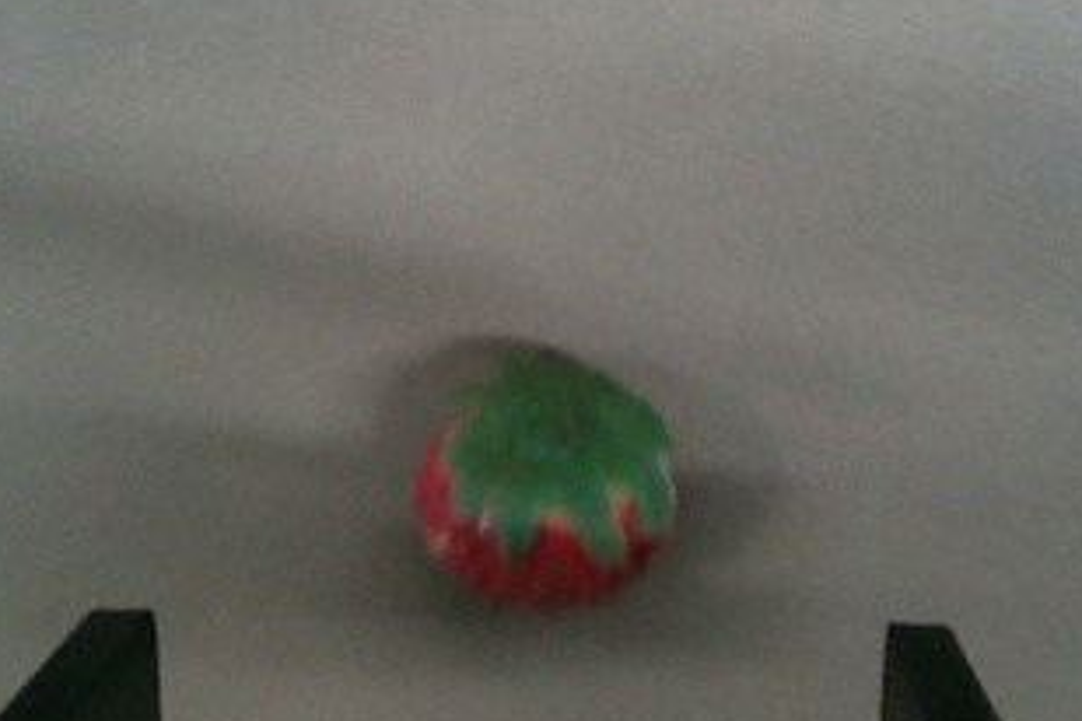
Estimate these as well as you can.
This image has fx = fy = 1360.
Check whether the width of the strawberry @ (x=544, y=481) is under 0.6 inches. -> No
